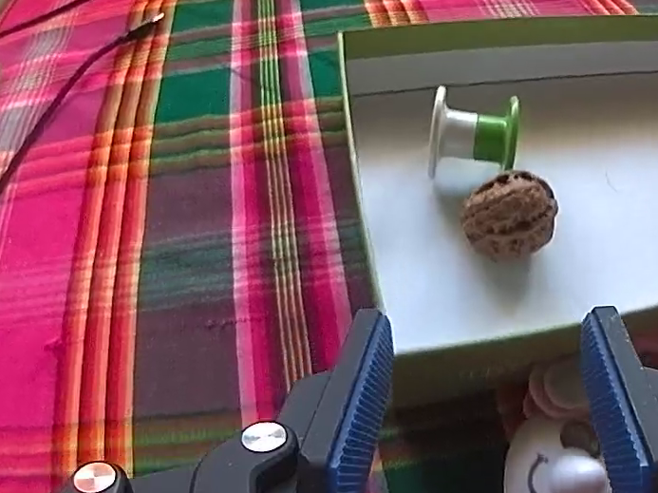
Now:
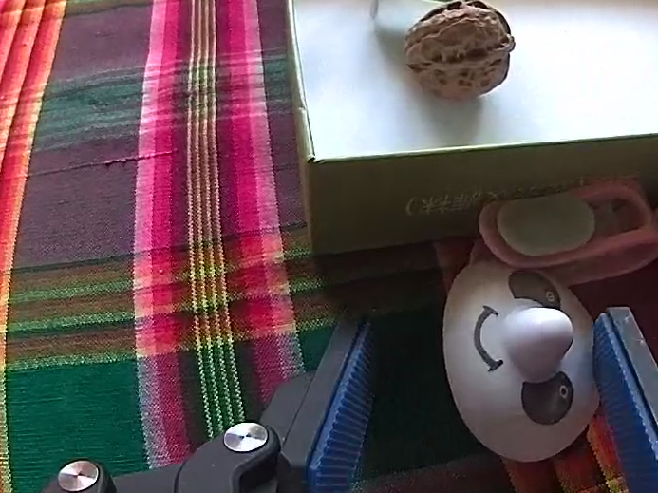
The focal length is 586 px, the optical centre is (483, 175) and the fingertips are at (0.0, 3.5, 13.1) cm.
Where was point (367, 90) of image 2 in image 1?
[431, 256]
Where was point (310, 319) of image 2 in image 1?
[393, 460]
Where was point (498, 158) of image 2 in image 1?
[544, 336]
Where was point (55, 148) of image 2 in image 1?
[159, 309]
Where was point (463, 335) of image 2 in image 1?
[519, 478]
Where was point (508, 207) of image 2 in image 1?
[553, 369]
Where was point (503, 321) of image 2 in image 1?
[551, 468]
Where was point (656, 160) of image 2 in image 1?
out of view
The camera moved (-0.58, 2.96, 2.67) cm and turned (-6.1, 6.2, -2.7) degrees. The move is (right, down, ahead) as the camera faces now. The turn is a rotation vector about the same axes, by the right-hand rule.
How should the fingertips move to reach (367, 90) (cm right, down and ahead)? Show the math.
Match in image 1: (431, 256)
Lens distortion: small
Corrected for the turn = (431, 256) rotated by (6.1, -6.2, 2.7) degrees = (365, 190)
Parallax in y = 190 − 90 = 100 px
Pixels from centre = 190 − 175 = 15 px
Depth = (focal length × move down − pixels from centre × move ahead) ÷ parallax = (586 × 2.96 − 15 × 2.67) ÷ 100 = (1734.56 − 40.05) ÷ 100 = 1694.51 ÷ 100 = 16.9 cm
Right of the camera = (x − centre x) × depth ÷ focal length = (367 − 483) × 16.9 ÷ 586 = -3.3 cm
Down from the camera = (y − centre y) × depth ÷ focal length = (90 − 175) × 16.9 ÷ 586 = -2.5 cm
Offset = (right, down, depth) − fingertips = (-3.3, -2.5, 16.9) − (0.0, 3.5, 13.1) = (-3.3, -6.0, 3.8) cm
If I closed now, would that point be between the fingertips? no
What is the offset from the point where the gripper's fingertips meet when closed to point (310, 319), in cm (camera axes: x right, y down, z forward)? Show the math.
Match in image 1: (393, 460)
Lens distortion: too large to triangulate
Depth by eye ≈ 12.6 cm
Right of the camera ≈ -3.9 cm
Down from the camera ≈ 3.3 cm
Offset = (right, down, depth) − fingertips = (-3.9, 3.3, 12.6) − (0.0, 3.5, 13.1) = (-3.9, -0.2, -0.5) cm
If I closed now, would that point be between the fingertips? maybe
